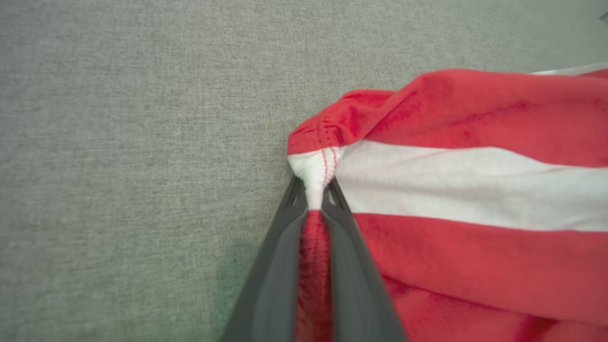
[request] Not the pixel distance, the real one: how far is the spot at (x=265, y=23) from the spot at (x=284, y=31)?
A: 23 millimetres
B: 11 millimetres
[reply] B
[request] Pick the farther one: the spot at (x=536, y=31) or the spot at (x=113, y=223).
A: the spot at (x=536, y=31)
B: the spot at (x=113, y=223)
[reply] A
[request] Next: the spot at (x=109, y=138) or the spot at (x=265, y=23), which is closer to the camera?
A: the spot at (x=109, y=138)
B: the spot at (x=265, y=23)
[reply] A
